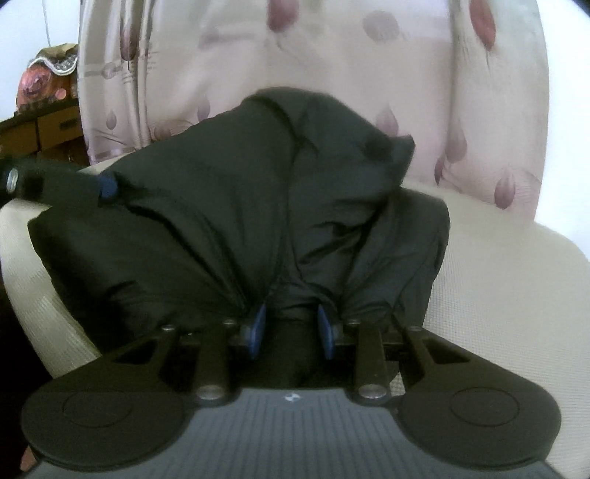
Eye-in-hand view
Depth reading at the spot at column 108, row 142?
About 0.921 m.
The spot at column 478, row 65 or the spot at column 206, row 25, farther from camera?
The spot at column 206, row 25.
Which one is less deep in the scene, the spot at column 443, row 294 or the spot at column 347, row 208?
The spot at column 347, row 208.
